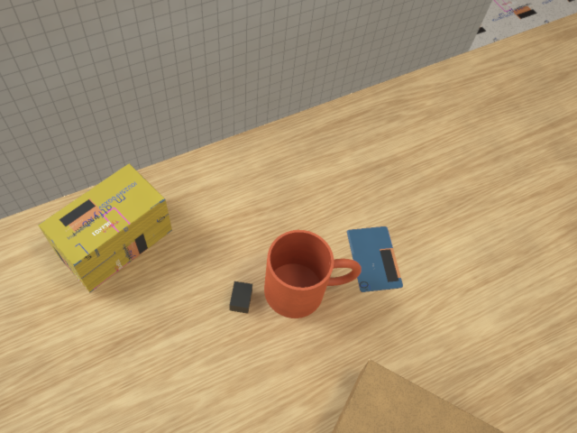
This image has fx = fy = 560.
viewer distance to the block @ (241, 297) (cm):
64.2
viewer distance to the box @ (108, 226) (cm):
60.9
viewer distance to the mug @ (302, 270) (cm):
68.0
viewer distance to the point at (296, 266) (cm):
68.2
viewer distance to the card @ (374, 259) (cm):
69.9
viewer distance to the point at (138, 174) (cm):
64.6
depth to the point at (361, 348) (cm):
64.1
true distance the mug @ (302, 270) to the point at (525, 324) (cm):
27.1
